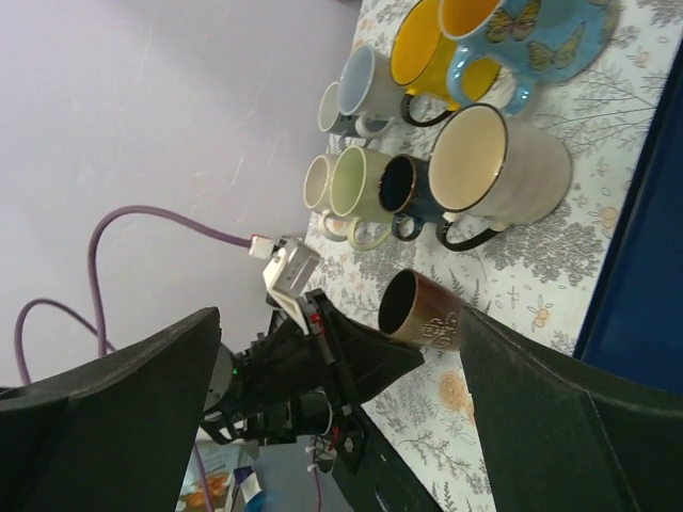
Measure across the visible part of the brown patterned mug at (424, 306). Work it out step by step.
True size ≈ 6.3 cm
Edges: (415, 345), (431, 280)
Apparent size = sqrt((431 - 415)^2 + (345 - 280)^2) = 67 px
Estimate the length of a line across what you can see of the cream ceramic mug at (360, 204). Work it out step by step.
True size ≈ 11.3 cm
Edges: (350, 244), (374, 151)
Apparent size = sqrt((374 - 350)^2 + (244 - 151)^2) = 96 px
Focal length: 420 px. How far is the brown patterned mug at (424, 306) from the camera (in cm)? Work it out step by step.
Distance = focal length * true size / apparent size = 420 * 6.3 / 67 = 39.5 cm
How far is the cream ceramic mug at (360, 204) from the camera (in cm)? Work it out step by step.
Distance = focal length * true size / apparent size = 420 * 11.3 / 96 = 49.4 cm
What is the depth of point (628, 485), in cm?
6.2
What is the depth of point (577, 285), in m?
0.332
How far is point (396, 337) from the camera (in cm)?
38.3
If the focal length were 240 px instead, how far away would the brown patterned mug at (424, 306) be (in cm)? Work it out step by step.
Distance = focal length * true size / apparent size = 240 * 6.3 / 67 = 22.6 cm
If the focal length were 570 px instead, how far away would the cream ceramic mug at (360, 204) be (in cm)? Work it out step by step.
Distance = focal length * true size / apparent size = 570 * 11.3 / 96 = 67.1 cm
